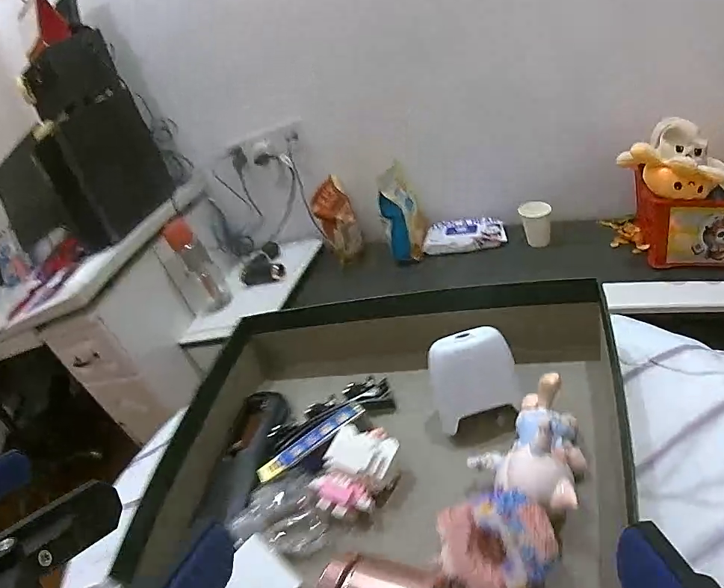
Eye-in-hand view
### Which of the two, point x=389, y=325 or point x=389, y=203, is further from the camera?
point x=389, y=203

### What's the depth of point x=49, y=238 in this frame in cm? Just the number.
154.2

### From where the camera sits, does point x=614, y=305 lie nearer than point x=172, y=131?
yes

